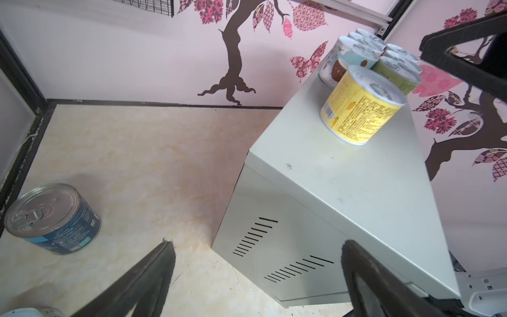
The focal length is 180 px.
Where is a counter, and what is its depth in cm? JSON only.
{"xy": [356, 192], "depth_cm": 17.9}
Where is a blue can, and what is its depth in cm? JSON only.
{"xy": [52, 219], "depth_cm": 28.5}
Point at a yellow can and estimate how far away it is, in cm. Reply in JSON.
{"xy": [354, 117], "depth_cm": 20.7}
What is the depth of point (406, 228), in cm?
17.0
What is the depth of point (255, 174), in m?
0.18
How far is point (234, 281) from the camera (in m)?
0.40
